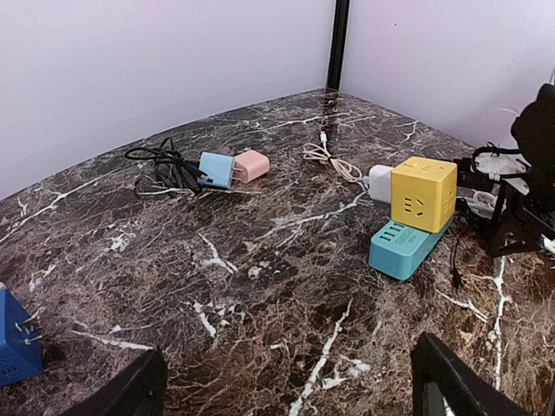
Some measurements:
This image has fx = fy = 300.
### Does the TCP fall short of the pink charger after 100 mm along its heading?
yes

### With respect to the gripper, is the pink charger located on the left or on the right?
left

### For the fingers to point straight at the yellow cube socket, how much horizontal and vertical travel is needed, in millimetres?
right: 144 mm, up: 4 mm

### how far the teal USB block seen at (400, 247) from gripper fingers
[millimetres]
approx. 217 mm

